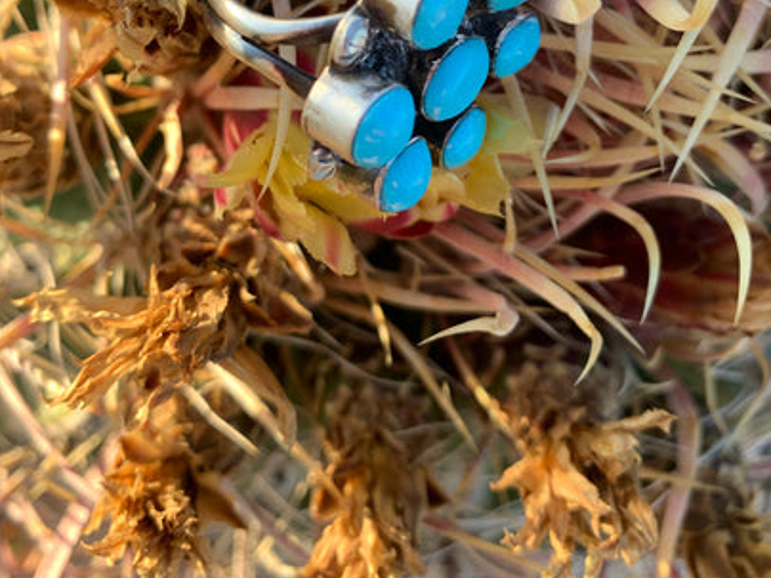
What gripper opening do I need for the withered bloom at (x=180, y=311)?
1.2 cm
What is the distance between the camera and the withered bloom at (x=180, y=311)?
13.8 cm
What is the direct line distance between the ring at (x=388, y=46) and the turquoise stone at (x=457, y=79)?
0.6 cm
